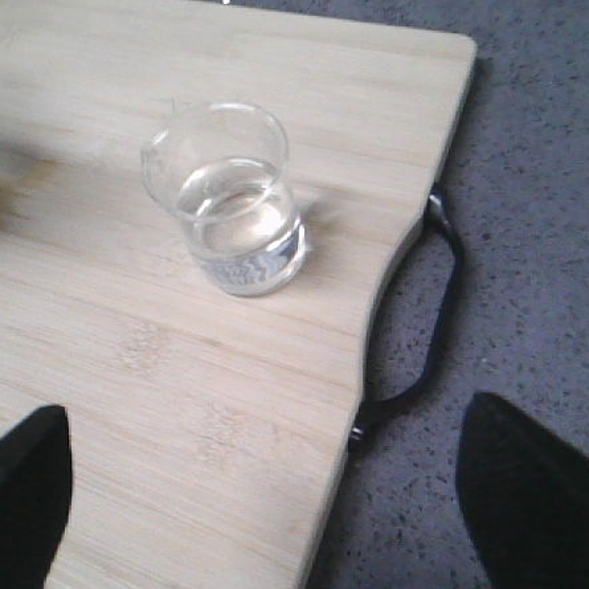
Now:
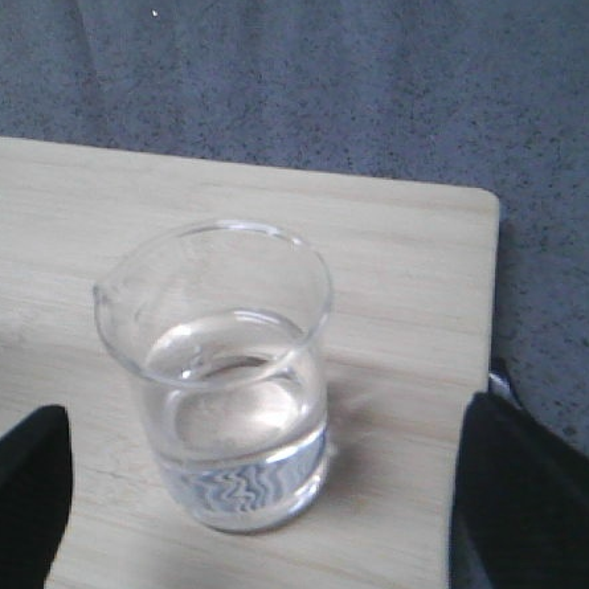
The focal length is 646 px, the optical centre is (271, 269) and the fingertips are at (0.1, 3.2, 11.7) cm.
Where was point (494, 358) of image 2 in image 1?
[436, 184]
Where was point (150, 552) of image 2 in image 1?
[190, 305]
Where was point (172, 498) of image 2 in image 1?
[204, 274]
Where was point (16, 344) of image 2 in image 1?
[99, 169]
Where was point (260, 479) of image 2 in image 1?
[255, 266]
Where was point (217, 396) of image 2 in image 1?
[223, 222]
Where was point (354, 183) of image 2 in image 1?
[357, 29]
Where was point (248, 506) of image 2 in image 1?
[249, 281]
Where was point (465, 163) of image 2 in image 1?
out of view
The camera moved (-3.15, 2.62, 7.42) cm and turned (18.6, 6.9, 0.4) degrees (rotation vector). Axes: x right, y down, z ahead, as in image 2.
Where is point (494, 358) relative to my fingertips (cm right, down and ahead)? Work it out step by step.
Match in image 1: (436, 184)
Lens distortion: small
Corrected for the turn = (436, 184) rotated by (-18.6, -6.9, -0.4) degrees = (356, 395)
Shift in x = 356 − 494 = -138 px
Pixels from centre = 356 − 271 = 85 px
Depth = (focal length × move right − pixels from centre × move ahead) / shift = (646 × (-3.15) − 85 × 7.42) / (-138) = (-2034.9 − 630.7) / (-138) = -2665.6 / (-138) = 19.3 cm
Right of the camera = (x − centre x) × depth / focal length = (494 − 271) × 19.3 / 646 = 6.7 cm
Down from the camera = (y − centre y) × depth / focal length = (358 − 269) × 19.3 / 646 = 2.7 cm
Offset = (right, down, depth) − fingertips = (6.7, 2.7, 19.3) − (0.1, 3.2, 11.7) = (6.6, -0.5, 7.6) cm
Between the fingers? no
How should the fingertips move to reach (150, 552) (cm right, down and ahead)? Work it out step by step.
Match in image 1: (190, 305)
Lens distortion: small
Corrected for the turn = (190, 305) rotated by (-18.6, -6.9, -0.4) degrees = (100, 532)
Shift in x = 100 − 150 = -50 px
Pixels from centre = 100 − 271 = -171 px
Depth = (focal length × move right − pixels from centre × move ahead) / shift = (646 × (-3.15) − (-171) × 7.42) / (-50) = (-2034.9 − (-1268.82)) / (-50) = -766.08 / (-50) = 15.3 cm
Right of the camera = (x − centre x) × depth / focal length = (150 − 271) × 15.3 / 646 = -2.9 cm
Down from the camera = (y − centre y) × depth / focal length = (552 − 269) × 15.3 / 646 = 6.7 cm
Offset = (right, down, depth) − fingertips = (-2.9, 6.7, 15.3) − (0.1, 3.2, 11.7) = (-3.0, 3.5, 3.6) cm
Between the fingers? no
